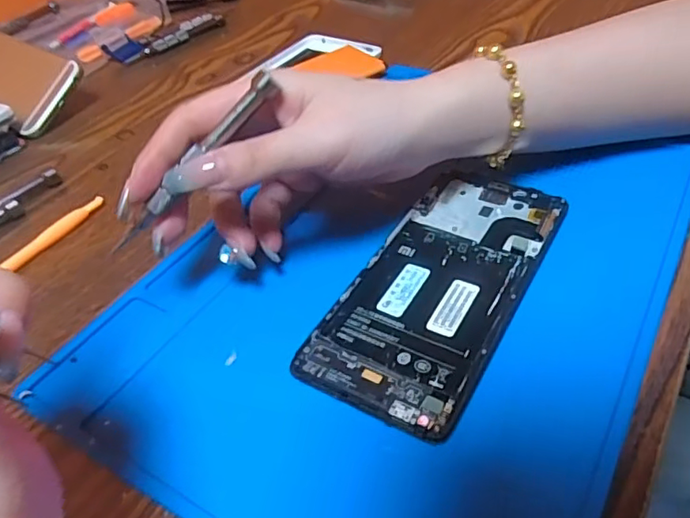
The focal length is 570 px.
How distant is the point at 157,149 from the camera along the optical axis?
239 mm

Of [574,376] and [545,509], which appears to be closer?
[545,509]

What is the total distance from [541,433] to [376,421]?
2.42 inches

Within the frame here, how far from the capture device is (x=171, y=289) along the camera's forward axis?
293 mm

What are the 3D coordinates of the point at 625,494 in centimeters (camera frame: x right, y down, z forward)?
(9.5, 7.9, 18.9)

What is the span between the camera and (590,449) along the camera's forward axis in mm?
198

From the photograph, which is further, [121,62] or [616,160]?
[121,62]

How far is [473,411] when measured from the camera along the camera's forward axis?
21.4 centimetres

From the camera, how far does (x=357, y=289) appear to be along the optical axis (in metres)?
0.27

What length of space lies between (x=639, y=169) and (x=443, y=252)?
13.2 cm

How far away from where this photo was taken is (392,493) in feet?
0.67

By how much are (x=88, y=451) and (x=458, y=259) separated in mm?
173

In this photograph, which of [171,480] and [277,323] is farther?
[277,323]

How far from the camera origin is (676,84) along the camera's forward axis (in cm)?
28.3

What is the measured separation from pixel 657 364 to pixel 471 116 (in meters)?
0.13

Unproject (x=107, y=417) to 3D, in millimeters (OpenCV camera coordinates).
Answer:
(-95, 63, 246)

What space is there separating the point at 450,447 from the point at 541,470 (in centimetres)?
3.2

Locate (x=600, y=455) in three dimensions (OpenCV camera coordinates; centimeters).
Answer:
(8.9, 6.9, 19.6)

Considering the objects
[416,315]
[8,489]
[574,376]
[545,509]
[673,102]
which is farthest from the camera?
[673,102]

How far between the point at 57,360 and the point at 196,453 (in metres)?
0.09

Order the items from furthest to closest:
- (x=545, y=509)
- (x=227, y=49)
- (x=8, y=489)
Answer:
(x=227, y=49) > (x=545, y=509) > (x=8, y=489)

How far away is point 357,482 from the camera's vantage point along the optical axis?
0.21 metres

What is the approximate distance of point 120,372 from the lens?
261 millimetres
